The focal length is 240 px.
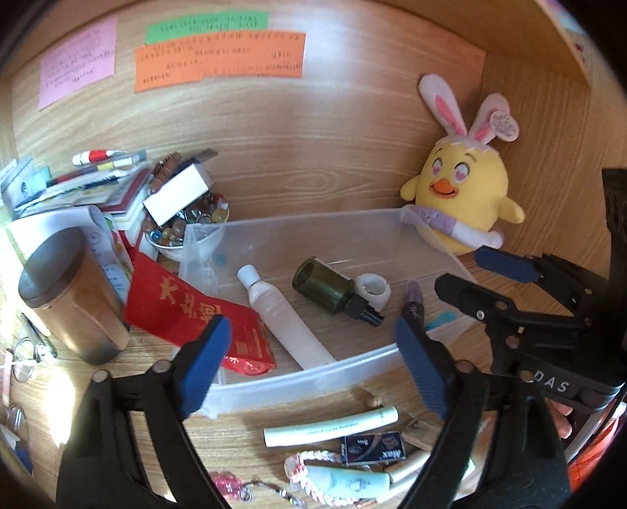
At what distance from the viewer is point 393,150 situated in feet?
1.115

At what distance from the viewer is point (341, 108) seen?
277 mm

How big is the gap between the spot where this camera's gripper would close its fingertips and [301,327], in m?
0.087

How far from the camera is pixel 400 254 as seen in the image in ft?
1.014

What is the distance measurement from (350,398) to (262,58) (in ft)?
1.196

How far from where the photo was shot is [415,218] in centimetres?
26.8

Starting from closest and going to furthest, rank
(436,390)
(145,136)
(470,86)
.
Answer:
(436,390) → (145,136) → (470,86)

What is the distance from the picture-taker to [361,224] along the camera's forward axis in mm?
271

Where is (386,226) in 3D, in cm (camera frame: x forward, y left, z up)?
(28.5, -9.0, 3.2)

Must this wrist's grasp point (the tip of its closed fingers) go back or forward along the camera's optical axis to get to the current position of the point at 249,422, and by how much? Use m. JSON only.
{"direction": "forward", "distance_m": 0.022}

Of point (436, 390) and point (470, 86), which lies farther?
point (470, 86)

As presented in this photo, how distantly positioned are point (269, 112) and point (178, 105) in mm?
115

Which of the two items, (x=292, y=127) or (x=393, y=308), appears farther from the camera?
(x=292, y=127)

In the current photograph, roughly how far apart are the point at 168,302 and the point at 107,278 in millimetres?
124

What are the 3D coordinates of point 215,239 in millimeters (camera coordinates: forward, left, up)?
(229, 99, 14)

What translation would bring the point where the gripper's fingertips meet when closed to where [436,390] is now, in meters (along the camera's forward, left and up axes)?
(-0.066, -0.042, -0.012)

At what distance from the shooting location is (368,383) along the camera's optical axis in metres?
0.189

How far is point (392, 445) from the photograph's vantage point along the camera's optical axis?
0.137m

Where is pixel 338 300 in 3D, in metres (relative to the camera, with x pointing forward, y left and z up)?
(0.216, -0.023, -0.044)

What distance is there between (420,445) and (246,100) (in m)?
0.391

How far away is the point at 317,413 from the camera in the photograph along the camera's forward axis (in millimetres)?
165

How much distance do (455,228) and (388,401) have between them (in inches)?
8.40

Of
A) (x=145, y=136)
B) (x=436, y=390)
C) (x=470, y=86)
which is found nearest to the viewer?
(x=436, y=390)

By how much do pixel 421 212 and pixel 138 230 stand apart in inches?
13.88

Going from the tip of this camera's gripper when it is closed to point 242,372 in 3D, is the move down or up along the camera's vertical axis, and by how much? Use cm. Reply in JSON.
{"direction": "down", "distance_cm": 5.8}

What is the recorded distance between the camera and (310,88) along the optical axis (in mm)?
250

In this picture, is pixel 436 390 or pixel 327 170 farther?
pixel 327 170
